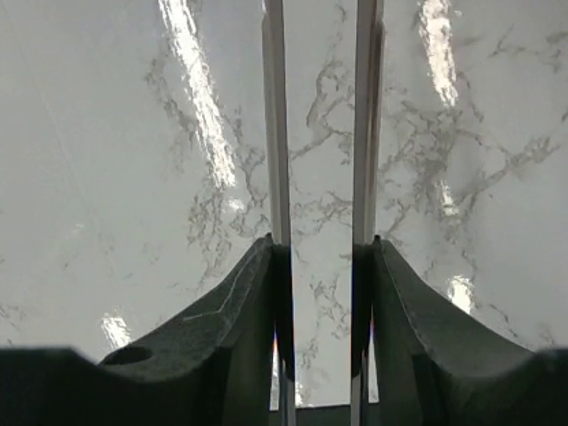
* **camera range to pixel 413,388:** 72 mm
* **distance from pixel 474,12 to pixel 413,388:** 191 mm
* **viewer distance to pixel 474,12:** 216 mm
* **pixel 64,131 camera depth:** 270 mm
